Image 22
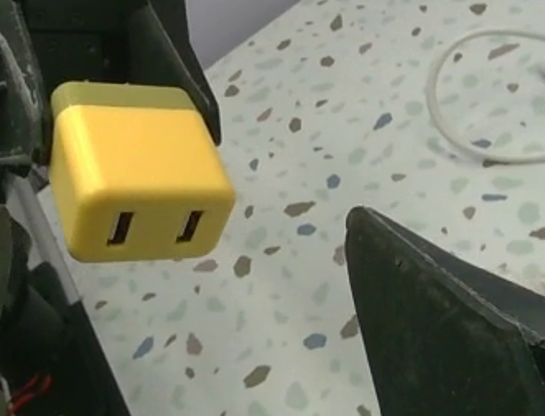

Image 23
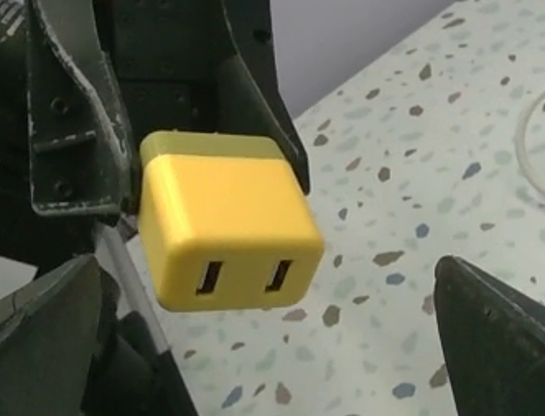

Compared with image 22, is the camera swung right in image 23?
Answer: no
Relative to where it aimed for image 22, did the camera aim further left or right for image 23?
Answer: left
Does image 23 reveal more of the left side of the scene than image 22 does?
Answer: yes
